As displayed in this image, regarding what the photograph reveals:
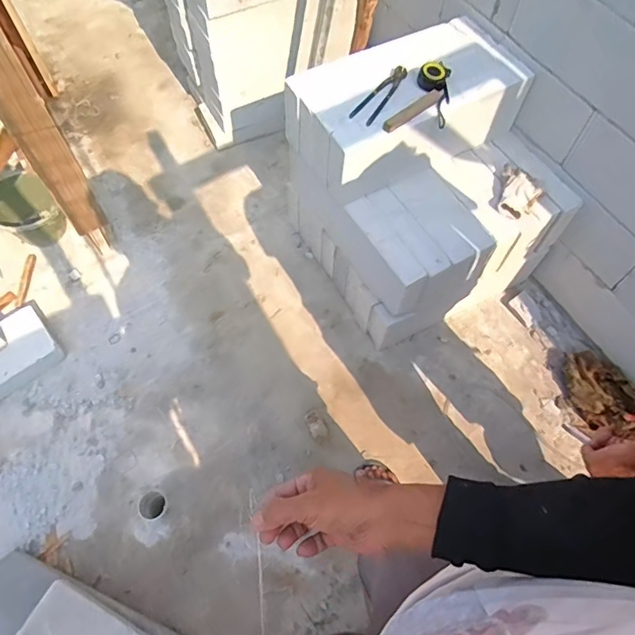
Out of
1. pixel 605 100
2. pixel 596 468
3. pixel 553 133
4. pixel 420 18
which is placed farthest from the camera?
pixel 420 18

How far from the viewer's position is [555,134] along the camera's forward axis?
1336 mm

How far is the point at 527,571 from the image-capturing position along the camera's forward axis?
429mm

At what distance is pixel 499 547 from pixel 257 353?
122.5 cm

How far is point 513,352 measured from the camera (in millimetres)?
1607

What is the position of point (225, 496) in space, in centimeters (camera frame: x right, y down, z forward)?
(-25.6, 49.7, 141.1)

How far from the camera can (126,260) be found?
67.20 inches

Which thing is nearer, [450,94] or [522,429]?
[450,94]

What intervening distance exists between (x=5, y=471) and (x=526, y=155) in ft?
5.579

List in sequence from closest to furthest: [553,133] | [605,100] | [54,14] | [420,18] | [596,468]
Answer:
[596,468], [605,100], [553,133], [420,18], [54,14]

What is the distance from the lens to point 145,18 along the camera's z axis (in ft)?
7.203

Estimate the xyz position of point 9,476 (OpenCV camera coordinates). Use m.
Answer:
(-0.853, 0.440, 1.407)

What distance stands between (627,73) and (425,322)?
0.767 meters

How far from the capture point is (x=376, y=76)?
1.271m

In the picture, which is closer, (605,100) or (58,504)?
(605,100)

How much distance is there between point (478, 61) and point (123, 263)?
1.223 meters

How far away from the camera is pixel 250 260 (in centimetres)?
171.5

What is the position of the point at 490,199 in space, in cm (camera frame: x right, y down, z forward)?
(46.1, -31.5, 135.8)

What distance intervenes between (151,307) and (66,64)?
3.900 ft

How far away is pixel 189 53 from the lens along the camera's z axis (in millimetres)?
1727

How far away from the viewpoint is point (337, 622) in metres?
1.276

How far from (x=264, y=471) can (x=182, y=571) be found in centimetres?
32.5

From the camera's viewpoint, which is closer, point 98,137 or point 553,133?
point 553,133
